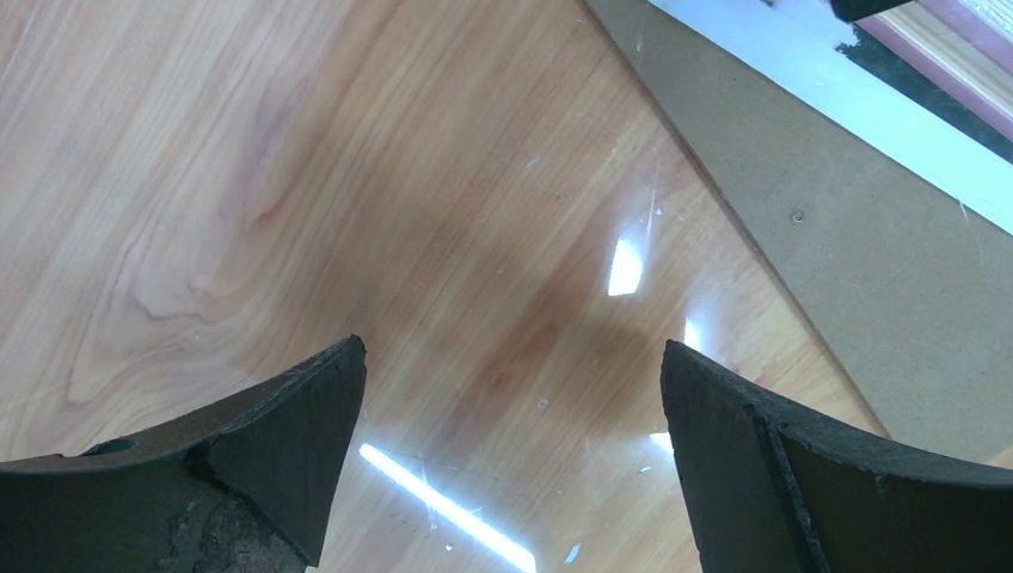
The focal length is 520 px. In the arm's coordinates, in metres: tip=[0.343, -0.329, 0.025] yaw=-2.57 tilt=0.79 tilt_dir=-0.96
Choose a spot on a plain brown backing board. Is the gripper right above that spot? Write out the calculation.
Plain brown backing board: at (891, 262)
Spot straight below the gripper: (512, 343)
Offset right in the image ≈ 0.114 m
Offset up in the image ≈ 0.028 m
Image right, in the arm's axes = (cos(yaw), sin(yaw)) = (cos(-2.57), sin(-2.57)) = (-0.841, -0.541)
Image up, in the arm's axes = (-sin(yaw), cos(yaw)) = (0.541, -0.841)
Move = offset right · image right + offset up · image up = 0.114 · (-0.841, -0.541) + 0.028 · (0.541, -0.841) = (-0.081, -0.085) m
New position = tip + move = (0.343, -0.329) + (-0.081, -0.085) = (0.262, -0.414) m
Distance to move = √((-0.081)² + (-0.085)²) = 0.117 m
Lined up (within 0.02 m)? 0.117 ≥ 0.02, so no
